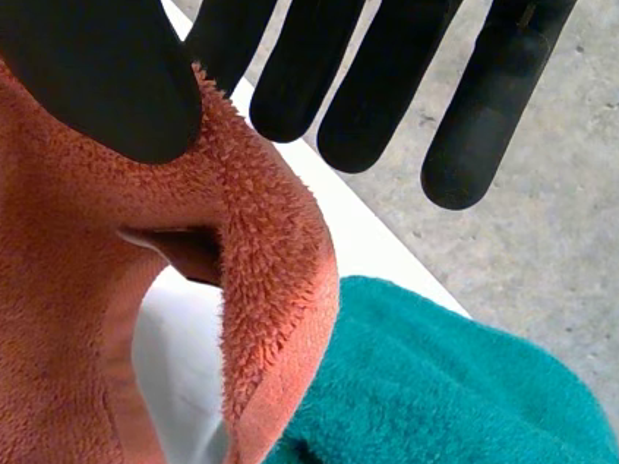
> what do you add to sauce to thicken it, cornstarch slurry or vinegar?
Cornstarch slurry
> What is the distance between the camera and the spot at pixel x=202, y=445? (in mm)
238
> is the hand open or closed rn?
Open, fingers extended
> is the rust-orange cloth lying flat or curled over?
It's curled over, leaving a gap where the white surface shows through.
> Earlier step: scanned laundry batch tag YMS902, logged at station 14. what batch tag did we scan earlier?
YMS902
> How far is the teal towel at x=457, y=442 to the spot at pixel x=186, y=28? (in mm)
487
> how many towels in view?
Two
